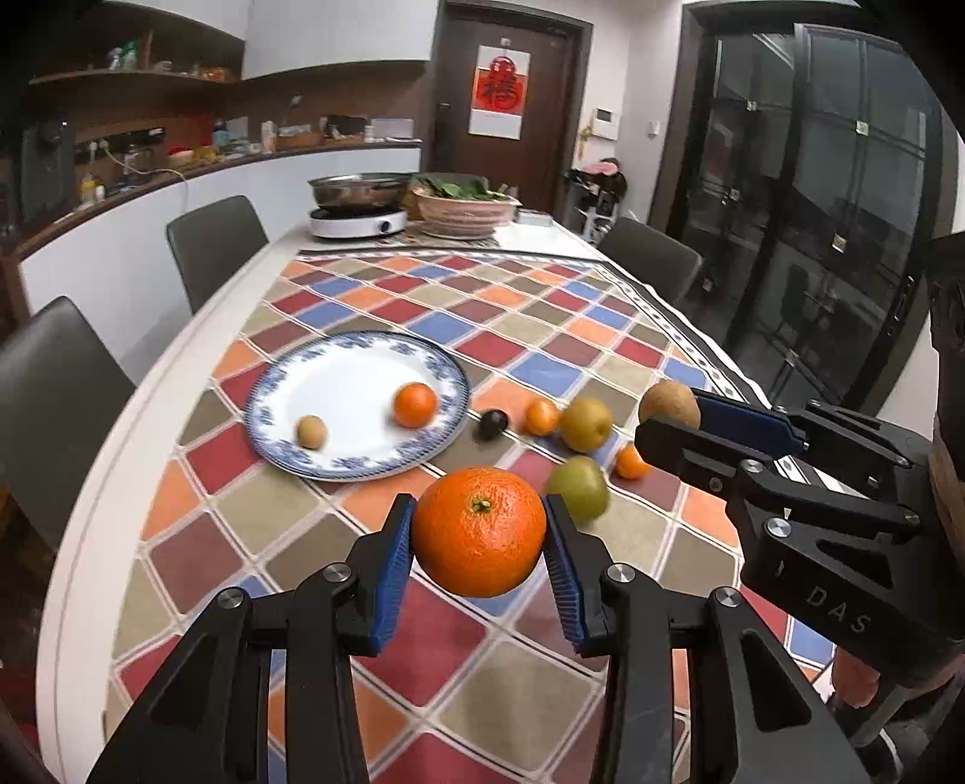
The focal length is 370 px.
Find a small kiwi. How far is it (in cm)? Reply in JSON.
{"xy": [312, 432], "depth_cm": 27.9}
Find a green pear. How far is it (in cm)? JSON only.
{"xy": [578, 489], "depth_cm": 24.3}
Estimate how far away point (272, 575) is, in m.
0.204
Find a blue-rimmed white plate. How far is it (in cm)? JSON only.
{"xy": [302, 465], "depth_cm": 26.5}
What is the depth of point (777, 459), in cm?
11.3
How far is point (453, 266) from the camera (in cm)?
66.5
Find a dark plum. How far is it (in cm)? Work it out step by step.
Position in the image: (493, 424)
Opposite edges: (485, 443), (499, 409)
Size in the image = √((499 − 485)² + (443 − 409)²) = 37 px
Real size ≈ 3.3 cm
Depth = focal length × real size ÷ size in the image = 370 × 3.3 ÷ 37 = 33.0 cm
